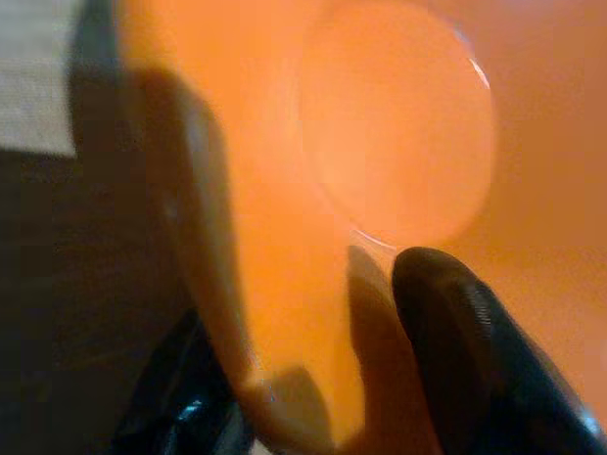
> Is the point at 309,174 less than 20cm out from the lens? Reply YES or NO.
YES
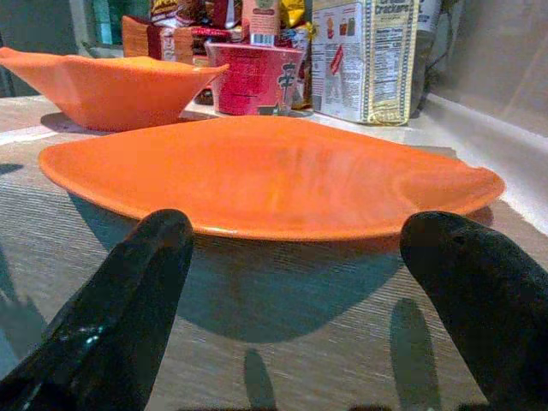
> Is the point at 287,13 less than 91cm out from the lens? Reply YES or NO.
YES
